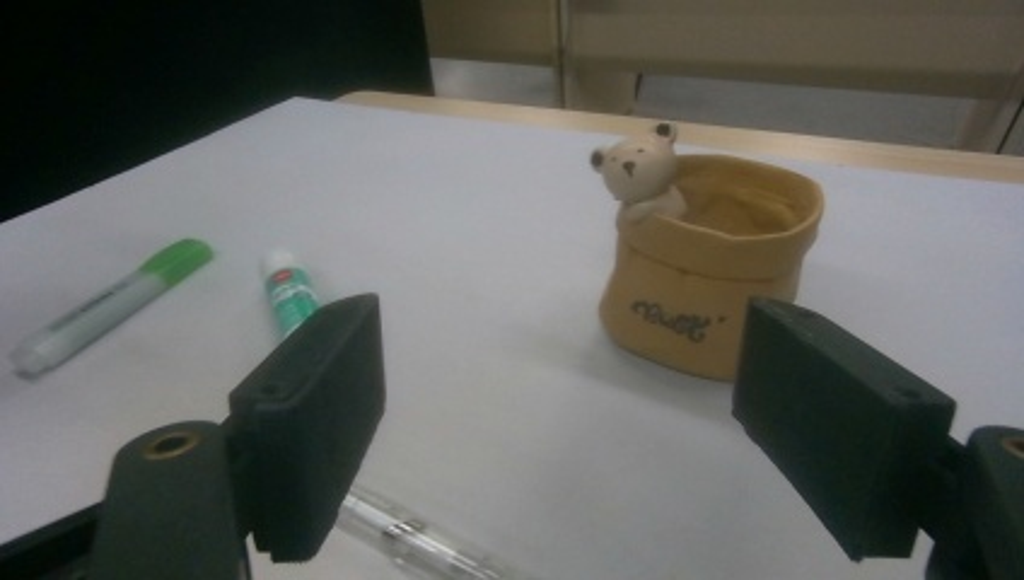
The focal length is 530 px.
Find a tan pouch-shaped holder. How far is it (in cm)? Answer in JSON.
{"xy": [701, 259], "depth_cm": 19.8}
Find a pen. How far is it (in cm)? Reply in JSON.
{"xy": [83, 325], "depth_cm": 29.9}
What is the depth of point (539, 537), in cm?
18.7
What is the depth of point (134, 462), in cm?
5.9
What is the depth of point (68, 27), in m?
0.685
